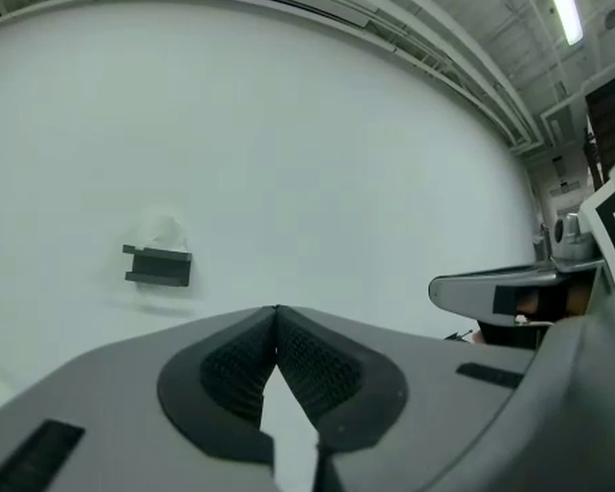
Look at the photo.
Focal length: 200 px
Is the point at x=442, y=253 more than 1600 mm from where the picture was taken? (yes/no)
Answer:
no
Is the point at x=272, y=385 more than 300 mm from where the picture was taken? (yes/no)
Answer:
yes
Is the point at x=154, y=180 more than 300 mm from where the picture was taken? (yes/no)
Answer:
yes
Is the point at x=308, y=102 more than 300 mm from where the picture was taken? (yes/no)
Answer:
yes
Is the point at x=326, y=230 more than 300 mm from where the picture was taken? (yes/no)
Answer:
yes
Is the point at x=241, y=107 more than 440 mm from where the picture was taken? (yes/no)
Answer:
yes
